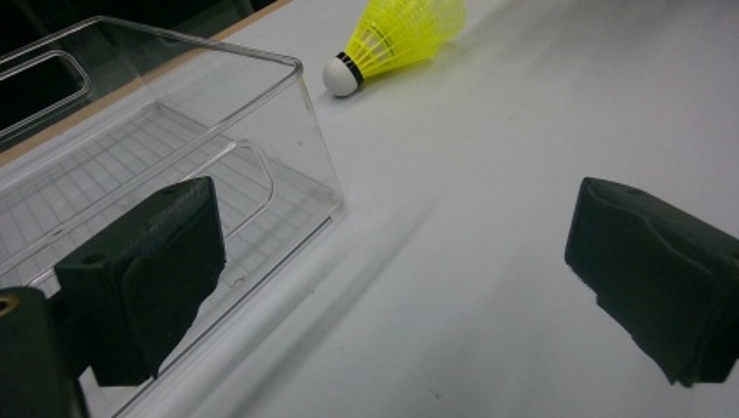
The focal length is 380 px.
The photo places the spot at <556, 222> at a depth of 16.7 centimeters.
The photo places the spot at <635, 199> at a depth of 7.2 centimeters.
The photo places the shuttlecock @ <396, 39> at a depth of 26.9 centimeters.
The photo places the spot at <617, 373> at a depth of 12.1 centimeters.
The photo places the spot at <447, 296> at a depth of 15.3 centimeters.
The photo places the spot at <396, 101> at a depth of 26.3 centimeters.
